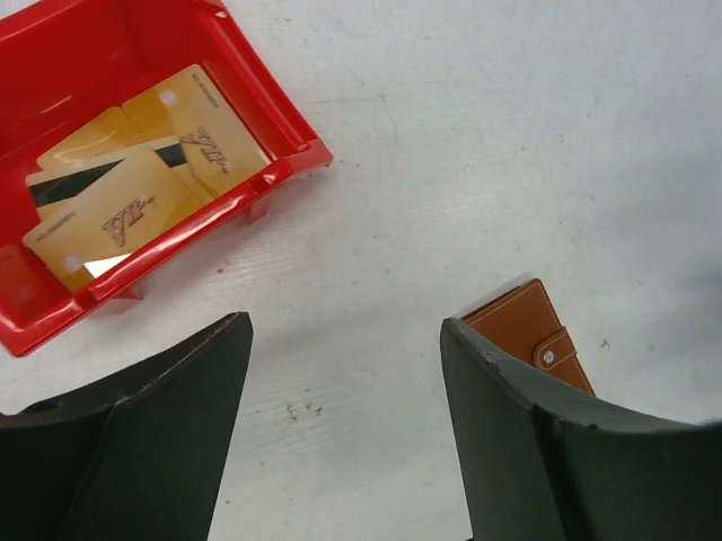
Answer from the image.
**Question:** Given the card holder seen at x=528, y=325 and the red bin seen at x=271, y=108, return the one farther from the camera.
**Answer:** the card holder

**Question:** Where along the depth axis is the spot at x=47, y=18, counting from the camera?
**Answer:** 19.8 cm

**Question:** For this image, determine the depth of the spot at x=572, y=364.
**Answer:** 31.6 cm

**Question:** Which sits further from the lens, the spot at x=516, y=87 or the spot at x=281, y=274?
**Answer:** the spot at x=516, y=87

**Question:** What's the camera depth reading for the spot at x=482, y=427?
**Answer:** 10.0 cm

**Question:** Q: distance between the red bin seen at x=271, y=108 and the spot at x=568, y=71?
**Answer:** 25.1 cm

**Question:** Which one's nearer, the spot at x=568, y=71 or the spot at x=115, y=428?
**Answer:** the spot at x=115, y=428

